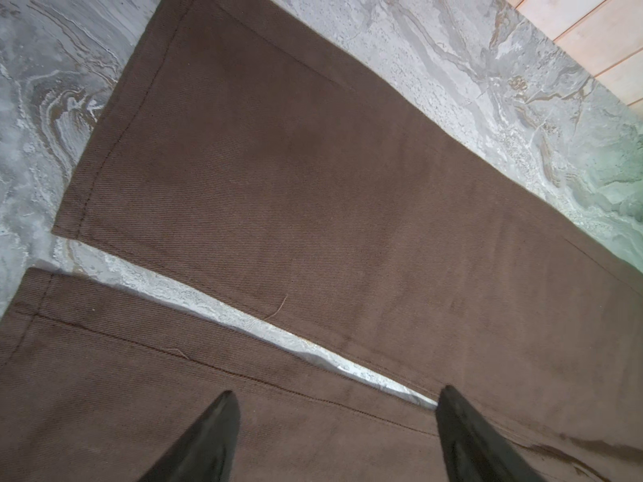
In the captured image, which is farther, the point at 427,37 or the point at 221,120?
the point at 427,37

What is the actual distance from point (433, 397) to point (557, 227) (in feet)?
0.728

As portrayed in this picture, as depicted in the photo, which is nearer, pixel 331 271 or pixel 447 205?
pixel 331 271

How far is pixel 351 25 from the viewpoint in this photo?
24.6cm

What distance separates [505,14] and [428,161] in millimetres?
185

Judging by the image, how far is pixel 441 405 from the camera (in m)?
0.086

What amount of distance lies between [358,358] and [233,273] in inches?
4.87

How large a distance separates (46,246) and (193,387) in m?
0.133

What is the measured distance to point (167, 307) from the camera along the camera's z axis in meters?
0.203

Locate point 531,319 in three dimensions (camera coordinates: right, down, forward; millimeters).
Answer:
(224, 79, 272)

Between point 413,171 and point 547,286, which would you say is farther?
point 547,286

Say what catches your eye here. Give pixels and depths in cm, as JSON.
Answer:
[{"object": "trousers", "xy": [293, 188], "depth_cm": 22.7}]

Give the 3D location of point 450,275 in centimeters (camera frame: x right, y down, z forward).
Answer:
(12.5, 3.1, 25.4)

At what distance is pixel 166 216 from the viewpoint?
20.6 cm

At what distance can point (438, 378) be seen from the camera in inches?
9.65

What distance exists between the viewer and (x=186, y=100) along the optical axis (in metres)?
0.214

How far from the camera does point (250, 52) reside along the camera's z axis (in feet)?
0.740

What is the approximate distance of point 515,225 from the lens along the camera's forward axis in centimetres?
27.3
